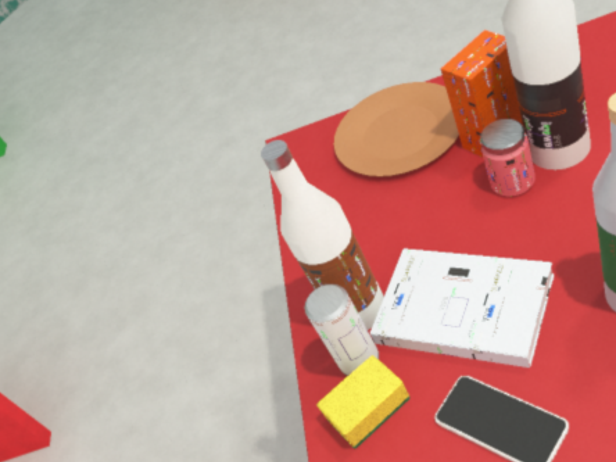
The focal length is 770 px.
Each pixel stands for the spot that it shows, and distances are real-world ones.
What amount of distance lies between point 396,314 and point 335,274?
0.111 meters

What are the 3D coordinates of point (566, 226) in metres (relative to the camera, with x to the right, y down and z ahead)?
(0.342, -0.006, 0.998)

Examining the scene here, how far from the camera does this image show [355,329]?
0.902 metres

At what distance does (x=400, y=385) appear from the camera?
0.888 meters

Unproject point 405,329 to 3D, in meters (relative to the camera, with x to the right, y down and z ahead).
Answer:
(0.122, 0.123, 0.954)

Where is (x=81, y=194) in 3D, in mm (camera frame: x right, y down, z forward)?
(-784, -124, 2729)

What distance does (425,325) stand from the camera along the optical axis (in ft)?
3.109

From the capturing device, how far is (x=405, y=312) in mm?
971

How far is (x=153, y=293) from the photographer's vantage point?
2.272 metres

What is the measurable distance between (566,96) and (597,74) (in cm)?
23.0

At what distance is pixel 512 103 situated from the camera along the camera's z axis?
109.8 centimetres

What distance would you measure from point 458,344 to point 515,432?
127 millimetres

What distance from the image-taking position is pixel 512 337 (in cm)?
89.1

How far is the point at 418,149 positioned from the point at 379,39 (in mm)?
1621

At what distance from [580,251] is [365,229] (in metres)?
0.311

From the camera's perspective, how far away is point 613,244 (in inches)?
31.31

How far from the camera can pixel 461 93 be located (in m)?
1.060

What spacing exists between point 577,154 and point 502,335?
313 millimetres
